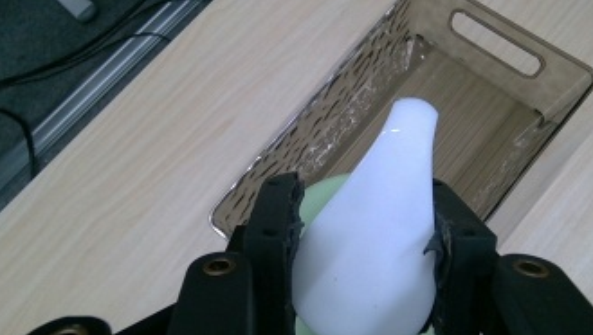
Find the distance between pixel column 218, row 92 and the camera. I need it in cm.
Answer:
40.5 centimeters.
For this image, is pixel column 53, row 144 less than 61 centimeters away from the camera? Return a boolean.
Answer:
False
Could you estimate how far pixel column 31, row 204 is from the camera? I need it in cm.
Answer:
40.4 centimeters.
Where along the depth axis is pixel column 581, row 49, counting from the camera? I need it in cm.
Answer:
35.3 centimeters.
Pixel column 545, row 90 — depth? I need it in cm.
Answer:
31.6 centimeters.
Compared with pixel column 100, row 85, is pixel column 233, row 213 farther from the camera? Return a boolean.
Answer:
False
